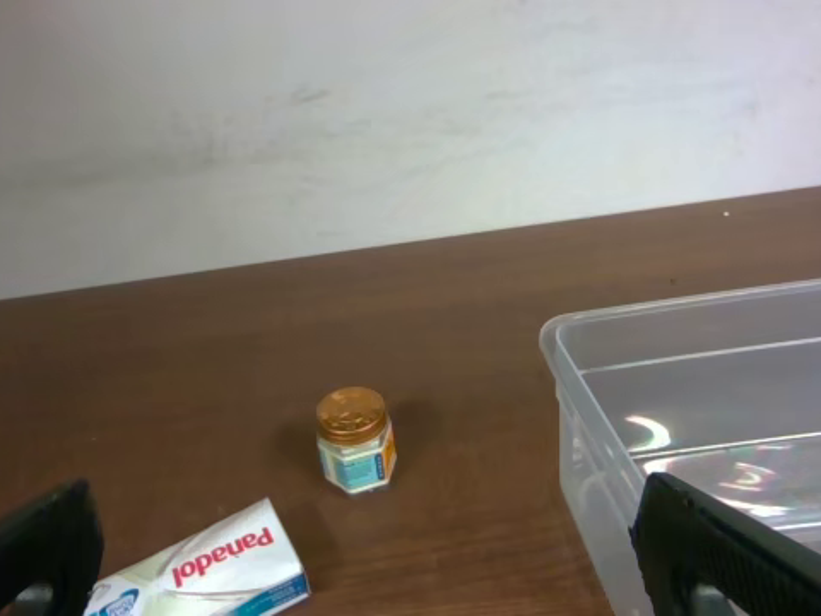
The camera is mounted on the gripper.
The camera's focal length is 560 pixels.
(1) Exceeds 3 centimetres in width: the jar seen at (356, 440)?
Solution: Yes
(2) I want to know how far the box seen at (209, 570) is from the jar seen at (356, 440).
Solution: ~9.6 centimetres
